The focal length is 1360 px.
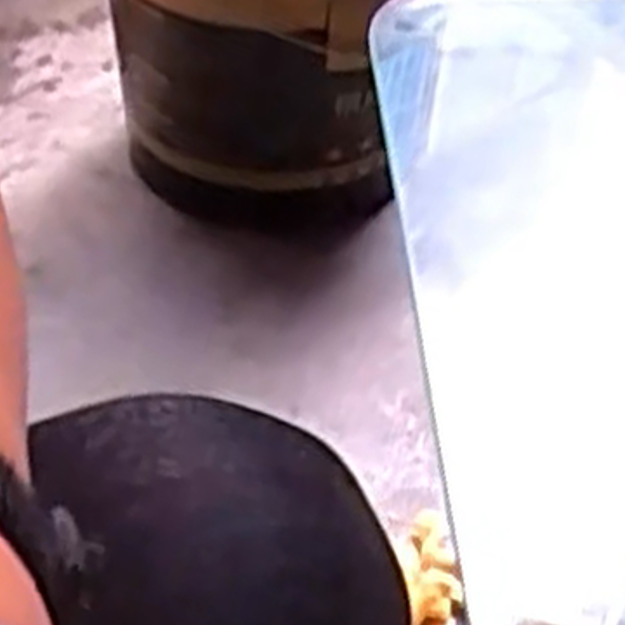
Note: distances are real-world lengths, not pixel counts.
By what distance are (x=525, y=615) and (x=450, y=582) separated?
0.060m

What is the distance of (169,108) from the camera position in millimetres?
1014

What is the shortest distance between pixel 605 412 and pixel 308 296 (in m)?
0.383

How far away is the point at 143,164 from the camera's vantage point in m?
1.079

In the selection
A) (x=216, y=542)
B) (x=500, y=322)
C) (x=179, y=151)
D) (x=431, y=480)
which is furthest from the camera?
(x=179, y=151)

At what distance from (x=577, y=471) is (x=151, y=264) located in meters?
0.457

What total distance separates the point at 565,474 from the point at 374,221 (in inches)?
13.09

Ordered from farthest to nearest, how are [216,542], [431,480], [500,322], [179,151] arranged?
1. [179,151]
2. [431,480]
3. [500,322]
4. [216,542]

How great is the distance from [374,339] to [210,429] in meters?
0.635

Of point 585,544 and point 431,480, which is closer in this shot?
point 585,544

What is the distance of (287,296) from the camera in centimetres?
110.6

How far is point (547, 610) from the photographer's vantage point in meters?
0.822

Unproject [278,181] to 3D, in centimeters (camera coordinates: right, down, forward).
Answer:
(-2.6, -10.2, 105.1)

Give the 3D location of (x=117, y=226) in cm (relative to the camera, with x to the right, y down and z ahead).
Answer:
(-15.9, -7.1, 111.6)

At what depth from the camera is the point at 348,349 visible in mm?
1058

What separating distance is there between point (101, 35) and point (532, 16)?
0.809m

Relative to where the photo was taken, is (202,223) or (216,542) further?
(202,223)

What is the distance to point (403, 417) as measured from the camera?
3.246 feet

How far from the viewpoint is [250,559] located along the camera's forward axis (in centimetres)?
38.7

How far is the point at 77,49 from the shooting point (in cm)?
133.6

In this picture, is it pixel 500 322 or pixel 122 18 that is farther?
pixel 122 18

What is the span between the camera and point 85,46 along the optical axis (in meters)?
1.322

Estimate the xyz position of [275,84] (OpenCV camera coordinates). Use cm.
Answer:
(-2.7, -16.7, 98.5)
